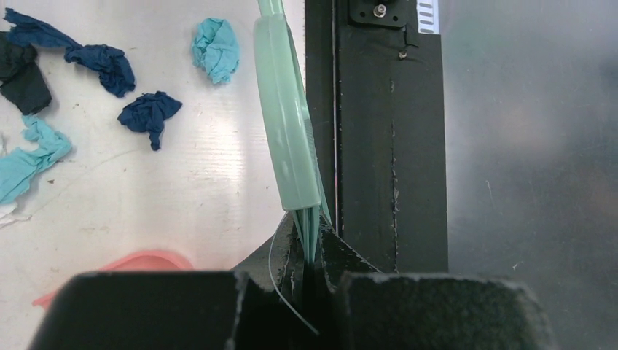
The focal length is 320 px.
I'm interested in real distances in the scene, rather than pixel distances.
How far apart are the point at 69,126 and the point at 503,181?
1.539ft

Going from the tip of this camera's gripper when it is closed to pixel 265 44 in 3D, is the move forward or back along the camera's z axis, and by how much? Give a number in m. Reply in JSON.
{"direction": "back", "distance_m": 0.047}

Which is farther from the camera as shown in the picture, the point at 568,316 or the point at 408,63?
the point at 568,316

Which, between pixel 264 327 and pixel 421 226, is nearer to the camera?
pixel 264 327

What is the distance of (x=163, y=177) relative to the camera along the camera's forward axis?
29.9 centimetres

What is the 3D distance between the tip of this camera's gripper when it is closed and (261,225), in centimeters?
17.8

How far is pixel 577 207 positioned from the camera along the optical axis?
41.3cm

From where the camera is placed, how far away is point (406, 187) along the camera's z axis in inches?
13.99

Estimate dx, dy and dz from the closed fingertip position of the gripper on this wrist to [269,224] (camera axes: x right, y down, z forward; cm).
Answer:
(-4.3, 2.9, 17.0)

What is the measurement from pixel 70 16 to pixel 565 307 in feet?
2.103

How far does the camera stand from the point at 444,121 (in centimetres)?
37.1

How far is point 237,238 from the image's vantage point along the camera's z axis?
1.022 ft

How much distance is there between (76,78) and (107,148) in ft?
0.228

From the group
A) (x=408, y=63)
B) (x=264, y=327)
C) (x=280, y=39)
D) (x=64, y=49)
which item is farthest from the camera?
(x=408, y=63)

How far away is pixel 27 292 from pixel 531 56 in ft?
1.986

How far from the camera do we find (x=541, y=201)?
15.72 inches

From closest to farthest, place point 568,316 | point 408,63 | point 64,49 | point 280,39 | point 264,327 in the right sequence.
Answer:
point 264,327
point 280,39
point 64,49
point 408,63
point 568,316

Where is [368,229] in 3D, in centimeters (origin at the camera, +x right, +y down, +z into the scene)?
(6.0, 5.6, 34.5)

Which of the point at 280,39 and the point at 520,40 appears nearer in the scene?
the point at 280,39

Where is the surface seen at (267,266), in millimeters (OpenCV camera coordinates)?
(-12, 23, 81)

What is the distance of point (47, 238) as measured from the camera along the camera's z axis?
275mm

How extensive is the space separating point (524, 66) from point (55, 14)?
521 mm

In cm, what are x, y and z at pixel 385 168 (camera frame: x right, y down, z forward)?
(8.0, -1.1, 35.2)

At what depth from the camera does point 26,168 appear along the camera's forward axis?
26.2 cm

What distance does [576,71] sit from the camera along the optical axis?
0.423 meters

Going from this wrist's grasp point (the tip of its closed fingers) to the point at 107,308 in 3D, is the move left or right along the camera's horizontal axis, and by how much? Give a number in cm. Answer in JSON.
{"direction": "left", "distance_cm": 1.9}

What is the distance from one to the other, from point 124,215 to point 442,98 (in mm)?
362
